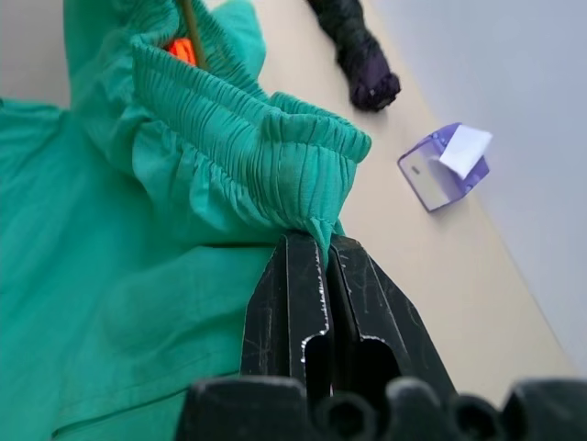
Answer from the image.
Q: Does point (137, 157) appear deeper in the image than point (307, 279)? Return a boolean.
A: True
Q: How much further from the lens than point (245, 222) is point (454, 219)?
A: Around 44.7 cm.
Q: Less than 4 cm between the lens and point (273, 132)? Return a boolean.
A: False
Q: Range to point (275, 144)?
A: Around 9.9 cm.
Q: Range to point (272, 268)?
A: Around 7.5 cm.
